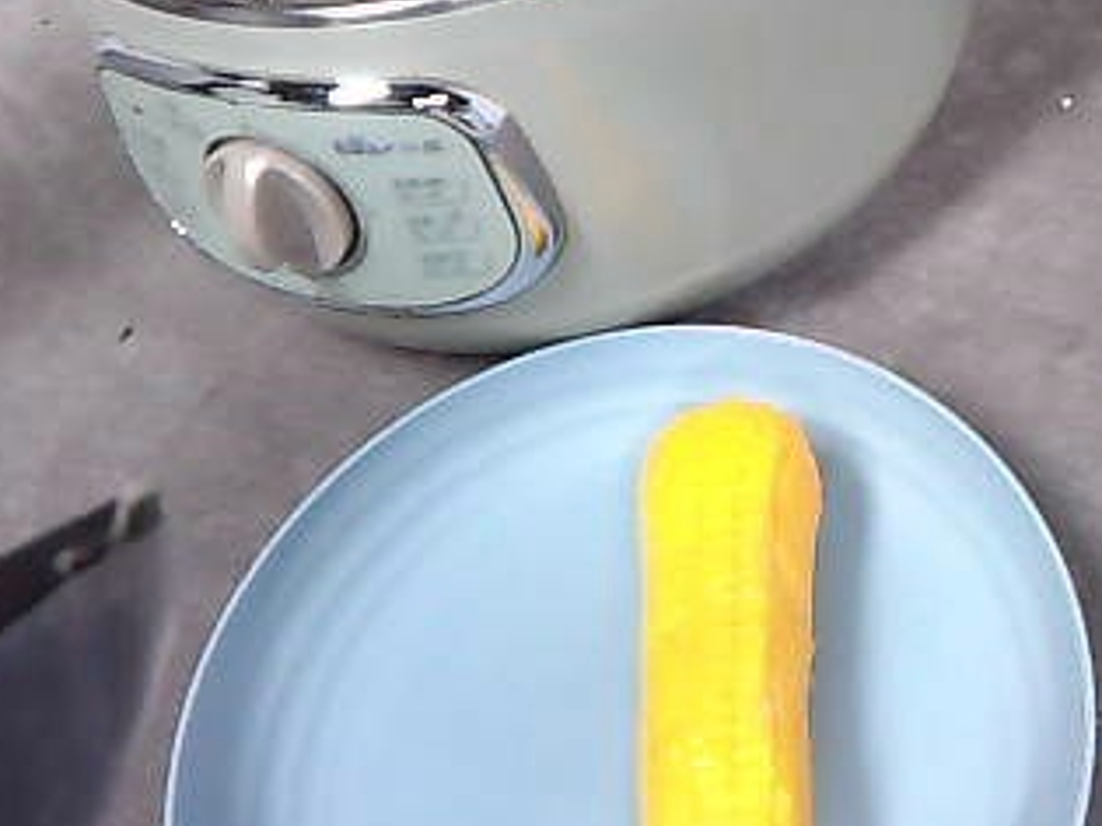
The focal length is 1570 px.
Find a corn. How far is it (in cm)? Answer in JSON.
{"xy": [729, 481], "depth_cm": 35.3}
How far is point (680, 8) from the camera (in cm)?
34.6
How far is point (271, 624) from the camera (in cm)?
37.1
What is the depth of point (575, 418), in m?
0.402
